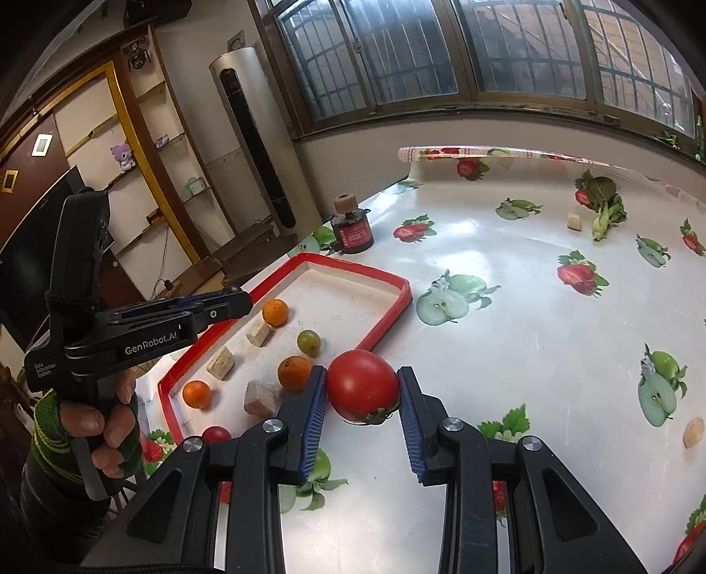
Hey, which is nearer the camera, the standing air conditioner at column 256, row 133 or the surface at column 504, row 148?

the surface at column 504, row 148

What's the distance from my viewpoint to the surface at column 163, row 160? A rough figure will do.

5 feet

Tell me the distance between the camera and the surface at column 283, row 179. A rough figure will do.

6 feet

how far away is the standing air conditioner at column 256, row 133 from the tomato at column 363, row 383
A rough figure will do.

6 feet

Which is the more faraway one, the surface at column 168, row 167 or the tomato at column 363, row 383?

the surface at column 168, row 167

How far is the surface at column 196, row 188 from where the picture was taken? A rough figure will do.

5 feet

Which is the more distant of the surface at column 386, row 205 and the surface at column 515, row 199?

the surface at column 386, row 205

